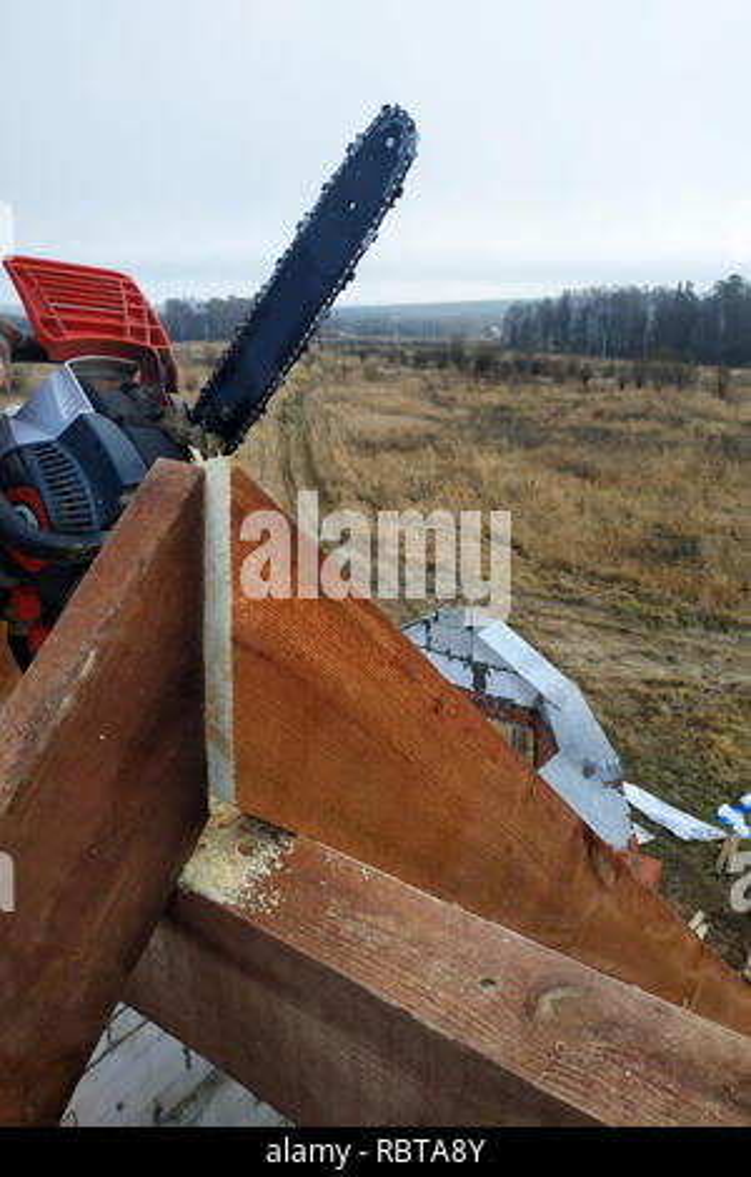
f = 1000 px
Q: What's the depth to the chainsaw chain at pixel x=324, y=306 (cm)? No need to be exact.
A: 92 cm.
